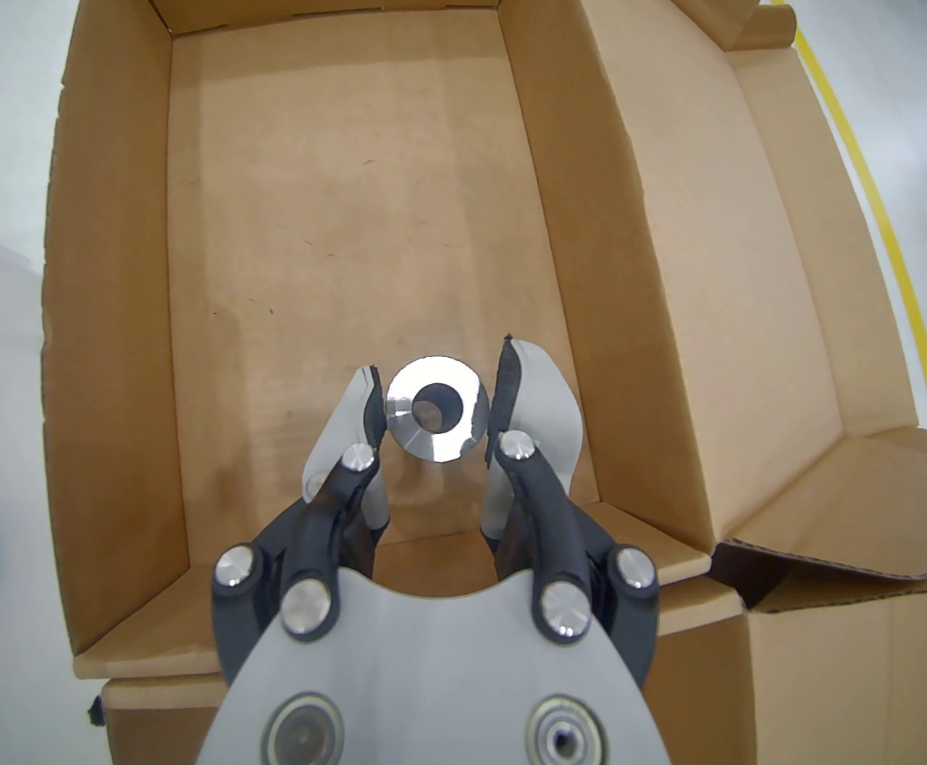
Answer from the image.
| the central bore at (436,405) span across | 17 mm |
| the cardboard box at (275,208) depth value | 182 mm |
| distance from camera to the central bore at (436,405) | 121 mm |
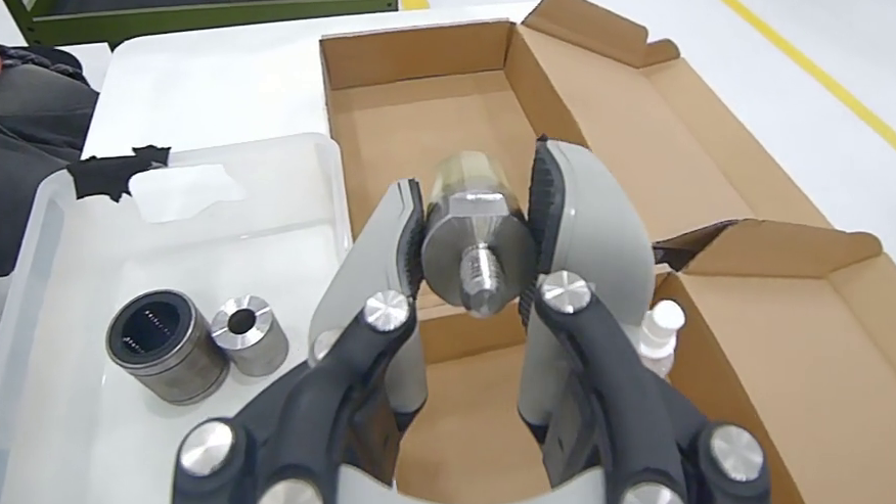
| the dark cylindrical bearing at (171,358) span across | 50 mm |
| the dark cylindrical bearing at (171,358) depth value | 286 mm |
